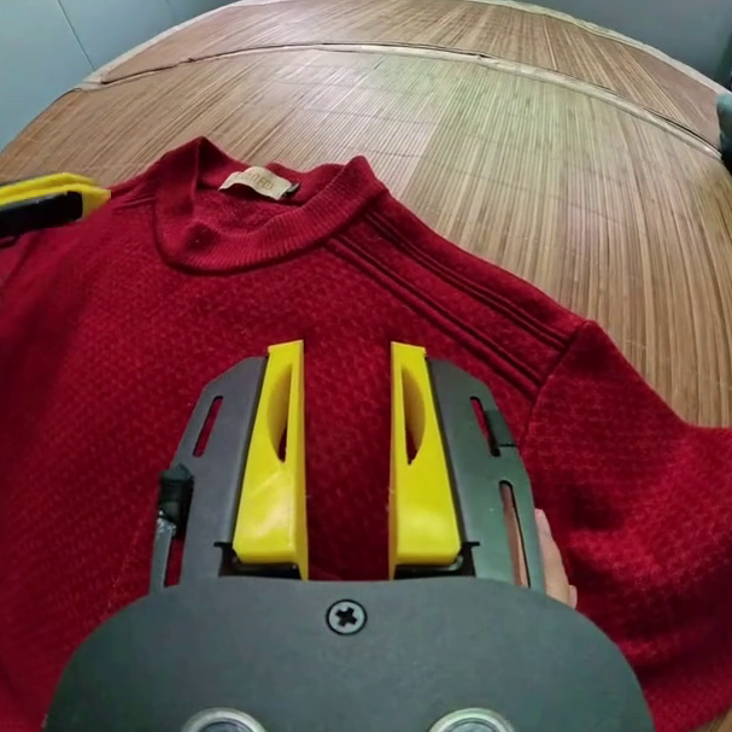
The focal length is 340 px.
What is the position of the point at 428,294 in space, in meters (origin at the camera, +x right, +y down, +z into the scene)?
(0.032, -0.037, 0.170)

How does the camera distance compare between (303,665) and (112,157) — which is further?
(112,157)

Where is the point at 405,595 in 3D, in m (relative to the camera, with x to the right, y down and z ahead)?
(0.007, 0.037, 0.047)

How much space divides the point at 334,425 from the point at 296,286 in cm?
8.0

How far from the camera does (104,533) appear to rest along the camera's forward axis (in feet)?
0.445

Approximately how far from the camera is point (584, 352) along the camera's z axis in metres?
0.147

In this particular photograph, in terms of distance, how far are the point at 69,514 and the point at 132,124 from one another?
18.30 inches

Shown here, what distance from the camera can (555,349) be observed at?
15.1cm

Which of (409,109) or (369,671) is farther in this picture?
(409,109)

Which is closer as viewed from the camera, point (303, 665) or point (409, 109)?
point (303, 665)

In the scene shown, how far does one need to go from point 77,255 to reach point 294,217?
202mm

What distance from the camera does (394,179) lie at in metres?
0.215

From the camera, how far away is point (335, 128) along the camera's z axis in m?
0.248

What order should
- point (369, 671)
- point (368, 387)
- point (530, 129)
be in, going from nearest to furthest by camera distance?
point (369, 671)
point (368, 387)
point (530, 129)

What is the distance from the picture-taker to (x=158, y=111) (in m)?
0.316

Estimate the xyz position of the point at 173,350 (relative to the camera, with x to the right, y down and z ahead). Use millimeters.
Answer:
(-109, -9, 172)

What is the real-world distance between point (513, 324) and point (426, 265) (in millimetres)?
56

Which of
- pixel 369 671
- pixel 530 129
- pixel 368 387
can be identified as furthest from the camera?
pixel 530 129

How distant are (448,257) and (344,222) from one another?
0.209 feet

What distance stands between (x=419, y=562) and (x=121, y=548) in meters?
0.166

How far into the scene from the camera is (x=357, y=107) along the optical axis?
0.260 m

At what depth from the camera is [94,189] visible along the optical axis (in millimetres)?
235

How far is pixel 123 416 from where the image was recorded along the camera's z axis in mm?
159
